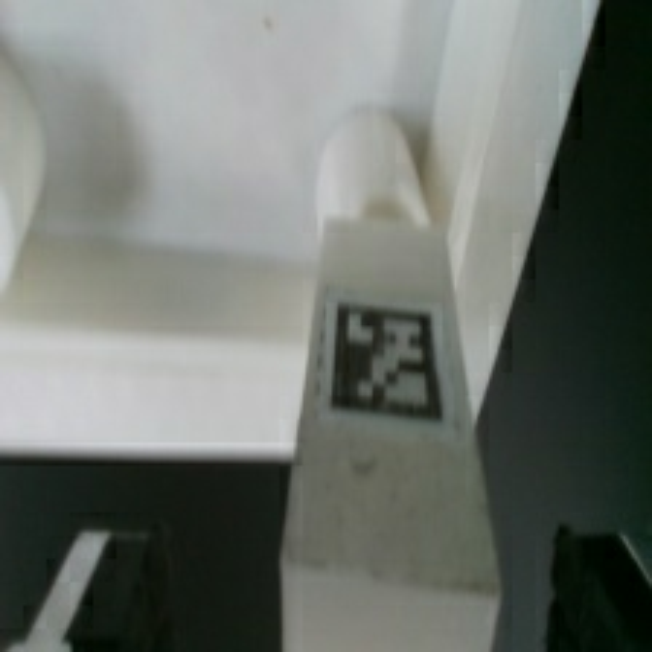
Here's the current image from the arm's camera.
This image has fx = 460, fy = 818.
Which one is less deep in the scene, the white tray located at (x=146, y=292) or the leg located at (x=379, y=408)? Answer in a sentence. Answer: The leg is closest.
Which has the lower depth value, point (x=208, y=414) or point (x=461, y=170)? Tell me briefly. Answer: Going with point (x=461, y=170).
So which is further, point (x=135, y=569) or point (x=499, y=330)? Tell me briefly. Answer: Farther: point (x=499, y=330)
